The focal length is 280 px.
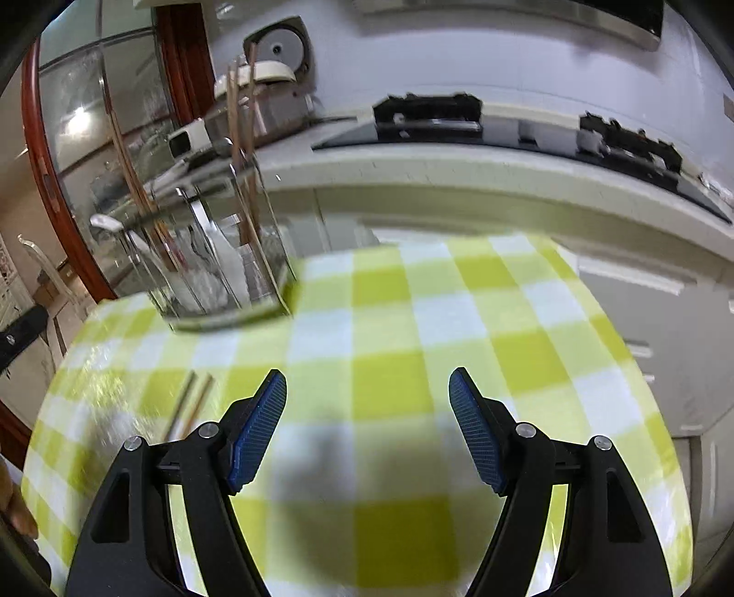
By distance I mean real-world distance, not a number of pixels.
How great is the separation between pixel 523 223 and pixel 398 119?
32.6 cm

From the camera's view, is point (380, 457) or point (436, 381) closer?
point (380, 457)

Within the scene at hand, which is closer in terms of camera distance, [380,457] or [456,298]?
[380,457]

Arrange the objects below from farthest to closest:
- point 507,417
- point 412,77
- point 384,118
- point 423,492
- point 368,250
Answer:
1. point 412,77
2. point 384,118
3. point 368,250
4. point 423,492
5. point 507,417

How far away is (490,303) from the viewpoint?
0.24 metres

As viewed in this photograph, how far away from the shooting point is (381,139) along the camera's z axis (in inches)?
15.23

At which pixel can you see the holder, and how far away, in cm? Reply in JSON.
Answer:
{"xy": [219, 270], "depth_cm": 23.0}

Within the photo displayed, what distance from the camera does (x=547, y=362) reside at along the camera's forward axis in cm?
18.8

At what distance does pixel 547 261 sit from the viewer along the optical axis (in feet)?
0.91

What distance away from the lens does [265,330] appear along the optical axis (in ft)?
0.85

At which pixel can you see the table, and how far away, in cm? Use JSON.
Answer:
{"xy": [413, 322], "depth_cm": 24.2}

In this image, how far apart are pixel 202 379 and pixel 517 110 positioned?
0.93m

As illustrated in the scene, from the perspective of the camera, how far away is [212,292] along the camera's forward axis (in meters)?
0.24

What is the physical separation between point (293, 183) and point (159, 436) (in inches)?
14.65

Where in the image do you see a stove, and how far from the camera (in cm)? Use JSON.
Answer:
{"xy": [426, 115], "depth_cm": 44.2}

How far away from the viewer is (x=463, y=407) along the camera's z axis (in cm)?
9.8

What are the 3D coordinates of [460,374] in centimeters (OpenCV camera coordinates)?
(3.7, 2.8, 10.7)

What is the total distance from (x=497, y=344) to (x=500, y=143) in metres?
0.28

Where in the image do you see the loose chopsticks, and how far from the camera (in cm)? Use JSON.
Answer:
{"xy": [198, 400], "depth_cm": 20.5}

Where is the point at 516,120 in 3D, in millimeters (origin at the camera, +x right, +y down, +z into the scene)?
(366, -456, 525)

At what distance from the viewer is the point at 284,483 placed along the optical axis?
152 millimetres
